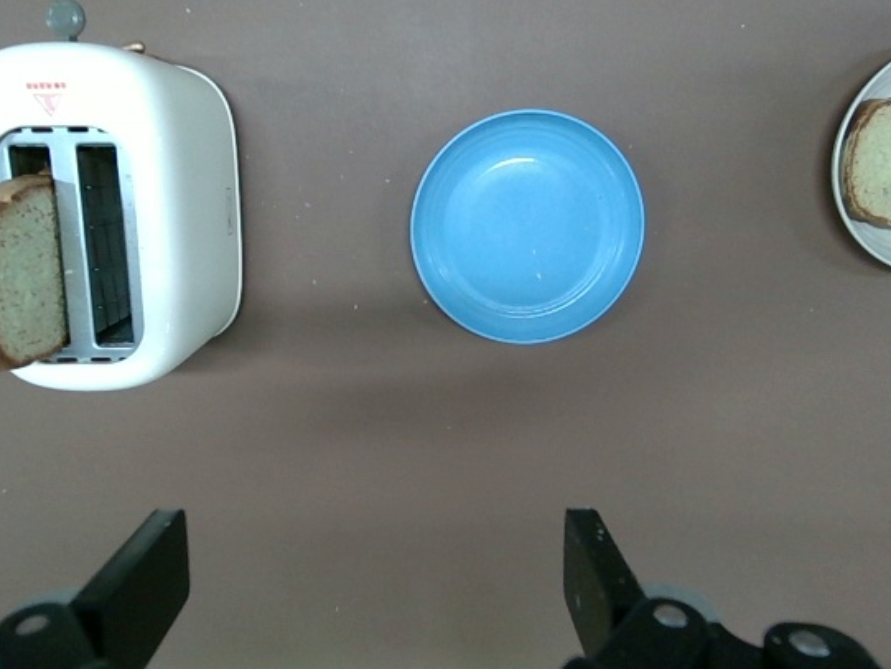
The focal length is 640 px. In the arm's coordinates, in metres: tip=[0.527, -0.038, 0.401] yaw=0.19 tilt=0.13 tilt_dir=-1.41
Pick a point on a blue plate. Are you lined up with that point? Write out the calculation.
Blue plate: at (529, 206)
Going straight down, the gripper lands at: (408, 251)
Offset right in the image ~ 0.105 m
Offset up in the image ~ 0.037 m
Image right, in the arm's axes = (cos(yaw), sin(yaw)) = (cos(0.19), sin(0.19)) = (0.982, 0.189)
Image up, in the arm's axes = (-sin(yaw), cos(yaw)) = (-0.189, 0.982)
Move = offset right * image right + offset up * image up = 0.105 * (0.982, 0.189) + 0.037 * (-0.189, 0.982) = (0.096, 0.056) m
New position = tip + move = (0.527, -0.038) + (0.096, 0.056) = (0.623, 0.018) m
Distance to move = sqrt(0.096**2 + 0.056**2) = 0.111 m
Lined up (within 0.02 m)? 0.111 >= 0.02, so no
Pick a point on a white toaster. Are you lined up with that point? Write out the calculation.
White toaster: at (129, 129)
Going straight down, the gripper lands at: (408, 251)
Offset right in the image ~ -0.164 m
Offset up in the image ~ 0.106 m
Image right, in the arm's axes = (cos(yaw), sin(yaw)) = (cos(0.19), sin(0.19)) = (0.982, 0.189)
Image up, in the arm's axes = (-sin(yaw), cos(yaw)) = (-0.189, 0.982)
Move = offset right * image right + offset up * image up = -0.164 * (0.982, 0.189) + 0.106 * (-0.189, 0.982) = (-0.181, 0.073) m
New position = tip + move = (0.527, -0.038) + (-0.181, 0.073) = (0.346, 0.035) m
Distance to move = sqrt((-0.181)**2 + 0.073**2) = 0.195 m
Lined up (within 0.02 m)? 0.195 >= 0.02, so no
